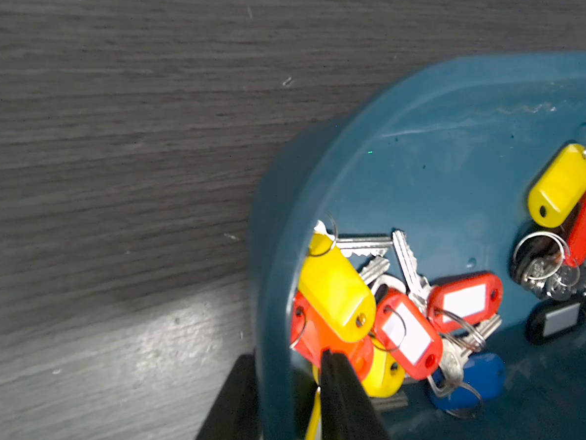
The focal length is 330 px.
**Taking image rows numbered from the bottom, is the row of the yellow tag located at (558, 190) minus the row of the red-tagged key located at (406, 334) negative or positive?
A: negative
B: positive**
B

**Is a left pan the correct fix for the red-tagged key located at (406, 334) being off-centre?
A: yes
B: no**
B

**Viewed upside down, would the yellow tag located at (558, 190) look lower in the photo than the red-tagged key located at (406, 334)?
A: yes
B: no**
A

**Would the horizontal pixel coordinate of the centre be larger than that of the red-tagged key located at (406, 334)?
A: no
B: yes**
A

